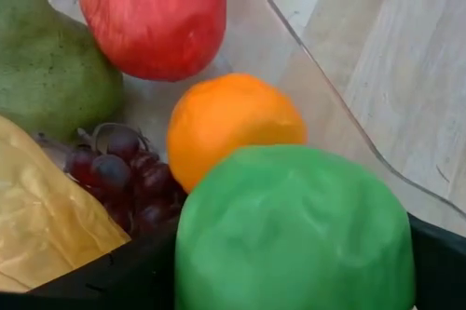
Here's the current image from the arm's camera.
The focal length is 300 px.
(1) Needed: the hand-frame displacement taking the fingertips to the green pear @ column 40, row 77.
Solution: 4.6 in left, then 1.9 in up, then 2.2 in forward
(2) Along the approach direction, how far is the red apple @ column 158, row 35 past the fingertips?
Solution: approximately 2.3 in
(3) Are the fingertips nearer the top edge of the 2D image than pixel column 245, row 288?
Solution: yes
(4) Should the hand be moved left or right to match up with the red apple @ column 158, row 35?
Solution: left
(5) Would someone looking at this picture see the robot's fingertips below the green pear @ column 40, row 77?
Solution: yes
